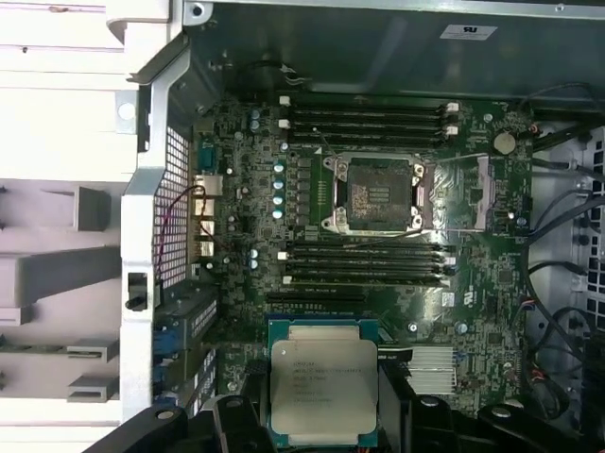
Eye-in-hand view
Operator: Compute the depth of point column 251, row 303 in camera coordinates. Give it in centimeters.
Robot: approximately 34 centimetres
Operator: Which of point column 475, row 368 and point column 329, row 400 is the camera farther from?
Robot: point column 475, row 368
Operator: Looking at this photo, what's the depth of point column 45, row 164? Give it in centimeters.
Robot: approximately 35 centimetres
